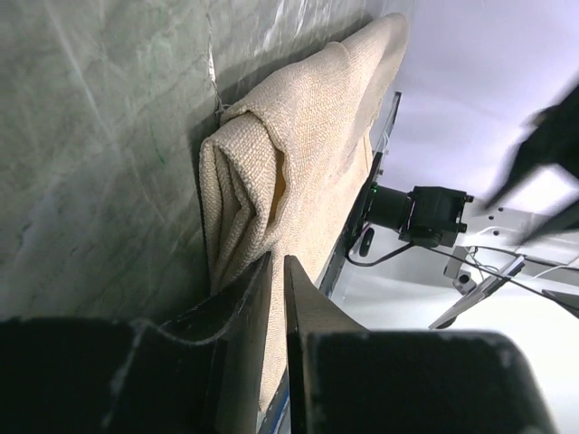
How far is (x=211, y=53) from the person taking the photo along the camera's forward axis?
8.6cm

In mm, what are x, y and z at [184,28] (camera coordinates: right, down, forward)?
(-22, -40, 74)

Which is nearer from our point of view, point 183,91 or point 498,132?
point 183,91

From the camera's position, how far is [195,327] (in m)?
0.072

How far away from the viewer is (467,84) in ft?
2.184

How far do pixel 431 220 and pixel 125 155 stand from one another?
1.642ft

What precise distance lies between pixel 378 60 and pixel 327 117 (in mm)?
83

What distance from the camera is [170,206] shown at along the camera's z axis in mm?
88

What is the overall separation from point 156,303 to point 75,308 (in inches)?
1.10

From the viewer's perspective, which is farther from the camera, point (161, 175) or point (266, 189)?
point (266, 189)

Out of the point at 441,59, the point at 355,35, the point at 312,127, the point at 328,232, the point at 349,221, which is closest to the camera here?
the point at 312,127

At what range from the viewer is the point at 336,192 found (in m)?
0.255

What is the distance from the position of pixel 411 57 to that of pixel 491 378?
745 mm

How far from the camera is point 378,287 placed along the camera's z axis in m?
1.028

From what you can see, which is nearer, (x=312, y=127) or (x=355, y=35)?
(x=312, y=127)

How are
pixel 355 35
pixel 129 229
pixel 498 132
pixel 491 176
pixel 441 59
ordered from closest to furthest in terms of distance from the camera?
pixel 129 229 → pixel 355 35 → pixel 441 59 → pixel 498 132 → pixel 491 176

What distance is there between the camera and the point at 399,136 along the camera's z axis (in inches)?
31.36

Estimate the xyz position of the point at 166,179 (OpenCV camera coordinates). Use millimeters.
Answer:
(-29, -9, 83)

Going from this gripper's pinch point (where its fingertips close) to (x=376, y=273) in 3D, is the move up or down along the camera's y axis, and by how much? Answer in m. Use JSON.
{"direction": "down", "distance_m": 0.137}

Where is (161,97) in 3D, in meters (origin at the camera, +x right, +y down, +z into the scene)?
(-0.027, -0.026, 0.074)

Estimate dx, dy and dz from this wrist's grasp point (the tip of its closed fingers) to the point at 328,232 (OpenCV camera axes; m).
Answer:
(0.035, -0.008, 0.105)

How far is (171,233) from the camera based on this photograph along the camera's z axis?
0.092 meters

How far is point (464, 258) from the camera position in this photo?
83.5 centimetres

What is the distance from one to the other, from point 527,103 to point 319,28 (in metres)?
0.671

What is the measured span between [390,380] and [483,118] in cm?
80.0

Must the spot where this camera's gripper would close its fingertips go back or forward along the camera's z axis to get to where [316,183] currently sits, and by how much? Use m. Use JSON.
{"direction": "forward", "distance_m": 0.023}

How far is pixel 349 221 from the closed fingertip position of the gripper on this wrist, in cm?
38.6
